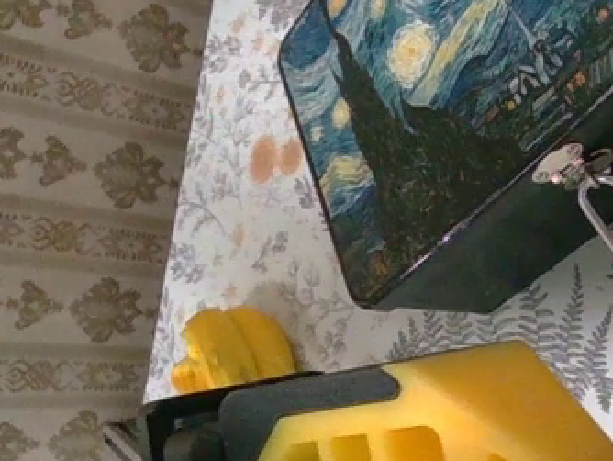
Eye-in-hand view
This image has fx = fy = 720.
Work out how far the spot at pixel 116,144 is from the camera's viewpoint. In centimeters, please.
76.2
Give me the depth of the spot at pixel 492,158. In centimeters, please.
27.7
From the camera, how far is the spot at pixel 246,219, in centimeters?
60.3
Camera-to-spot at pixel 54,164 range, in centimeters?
73.4
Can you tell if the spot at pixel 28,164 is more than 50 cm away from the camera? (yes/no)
yes
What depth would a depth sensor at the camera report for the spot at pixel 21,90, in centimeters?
71.0
